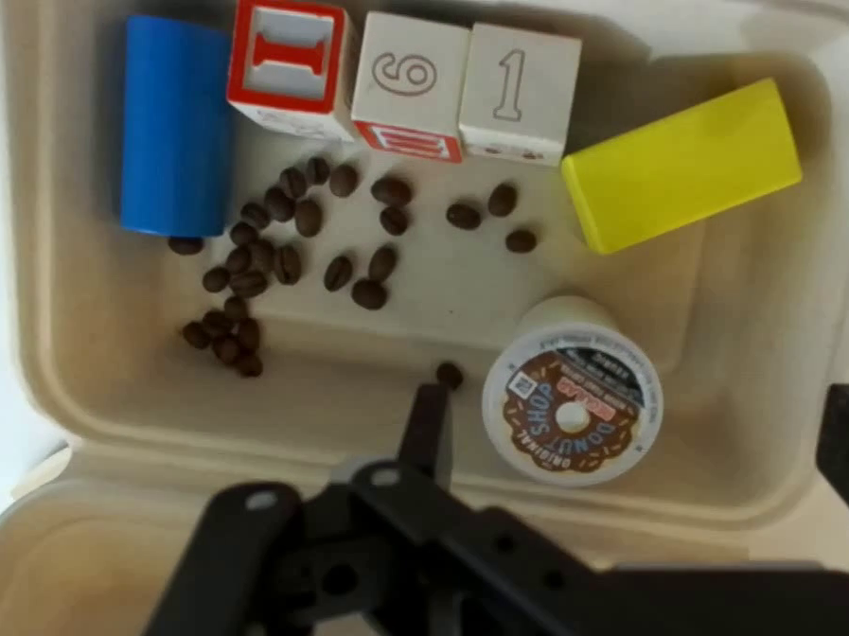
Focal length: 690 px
Query: What does the yellow block at column 682, row 165 measure across, in cm? Just the number.
Result: 3.0
Query: Estimate the distance between the camera and the yellow block at column 682, row 165. In cm, please. Just the number.
Result: 19.1
Query: The yellow block at column 682, row 165: how long, in cm? Just the number.
Result: 6.3
Query: What distance separates the beige takeout box at column 44, row 283 from the camera, in cm? Just the number.
Result: 20.0
Query: What distance separates the blue cylinder at column 175, row 128 from the camera, in cm? Just the number.
Result: 20.2
